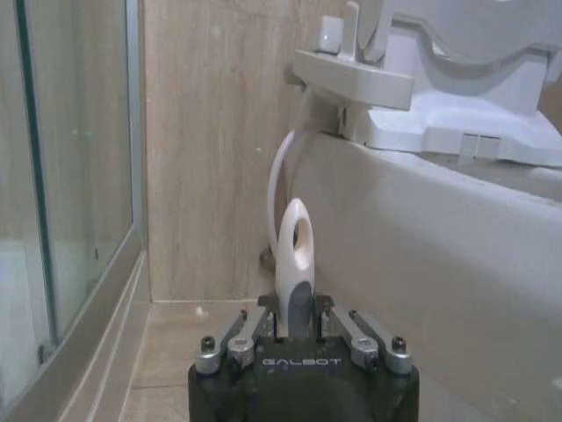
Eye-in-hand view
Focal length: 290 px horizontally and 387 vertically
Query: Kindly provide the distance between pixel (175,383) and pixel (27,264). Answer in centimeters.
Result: 33.8 cm
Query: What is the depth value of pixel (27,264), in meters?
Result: 0.329 m
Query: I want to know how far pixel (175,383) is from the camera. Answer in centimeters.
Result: 57.9 cm
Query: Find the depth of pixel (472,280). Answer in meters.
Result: 0.287 m
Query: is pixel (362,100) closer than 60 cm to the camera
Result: yes
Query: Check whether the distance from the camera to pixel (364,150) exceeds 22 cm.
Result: yes
